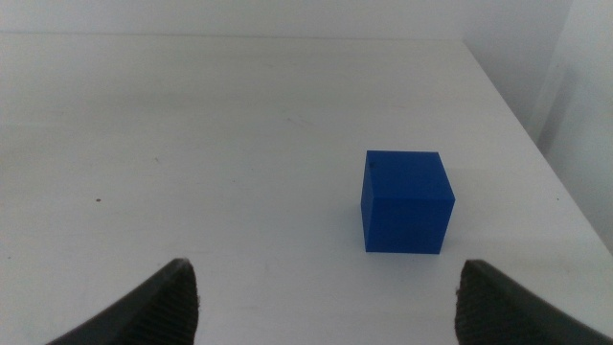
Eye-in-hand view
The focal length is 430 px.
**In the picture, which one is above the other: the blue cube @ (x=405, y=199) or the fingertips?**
The blue cube @ (x=405, y=199) appears above the fingertips in the picture.

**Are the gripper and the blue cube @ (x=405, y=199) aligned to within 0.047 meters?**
No

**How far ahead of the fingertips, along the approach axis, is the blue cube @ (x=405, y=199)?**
Estimated 149 millimeters.

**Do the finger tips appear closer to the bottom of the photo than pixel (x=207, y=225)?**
Yes.

